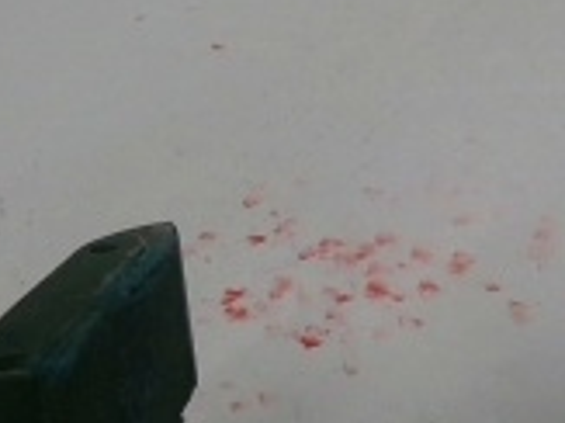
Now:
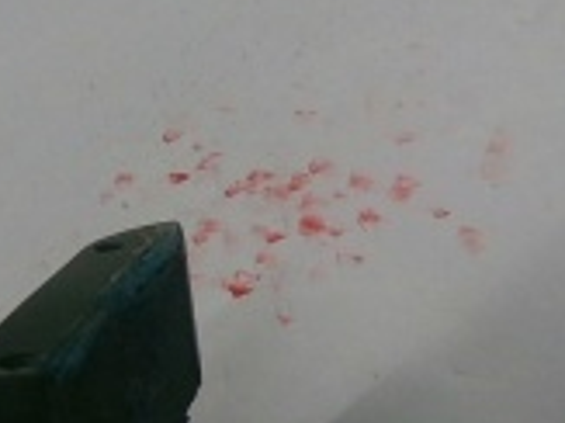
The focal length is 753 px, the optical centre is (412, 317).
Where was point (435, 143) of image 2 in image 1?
[488, 226]
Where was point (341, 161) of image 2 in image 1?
[404, 235]
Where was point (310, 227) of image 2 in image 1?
[375, 291]
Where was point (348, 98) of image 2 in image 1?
[411, 181]
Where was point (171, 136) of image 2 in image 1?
[250, 202]
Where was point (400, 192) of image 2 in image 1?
[456, 266]
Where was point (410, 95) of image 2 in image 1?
[467, 182]
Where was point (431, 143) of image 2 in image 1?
[485, 226]
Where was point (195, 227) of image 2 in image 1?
[272, 283]
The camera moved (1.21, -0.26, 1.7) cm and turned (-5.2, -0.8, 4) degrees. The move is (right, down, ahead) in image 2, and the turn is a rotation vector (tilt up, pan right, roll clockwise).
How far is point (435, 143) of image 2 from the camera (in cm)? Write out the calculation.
Match in image 1: (488, 226)
Lens distortion: small
Corrected for the turn = (488, 226) rotated by (5.2, 0.8, -4) degrees = (491, 150)
Parallax in x = 491 - 435 = 56 px
Pixels from centre = 491 - 412 = 79 px
Depth = (focal length * move right - pixels from centre * move ahead) / parallax = (753 * 1.21 - 79 * 1.7) / 56 = (911.13 - 134.3) / 56 = 776.83 / 56 = 13.9 cm
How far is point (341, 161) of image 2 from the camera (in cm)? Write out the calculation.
Match in image 1: (404, 235)
Lens distortion: small
Corrected for the turn = (404, 235) rotated by (5.2, 0.8, -4) degrees = (406, 165)
Parallax in x = 406 - 341 = 65 px
Pixels from centre = 406 - 412 = -6 px
Depth = (focal length * move right - pixels from centre * move ahead) / parallax = (753 * 1.21 - (-6) * 1.7) / 65 = (911.13 - (-10.2)) / 65 = 921.33 / 65 = 14.2 cm
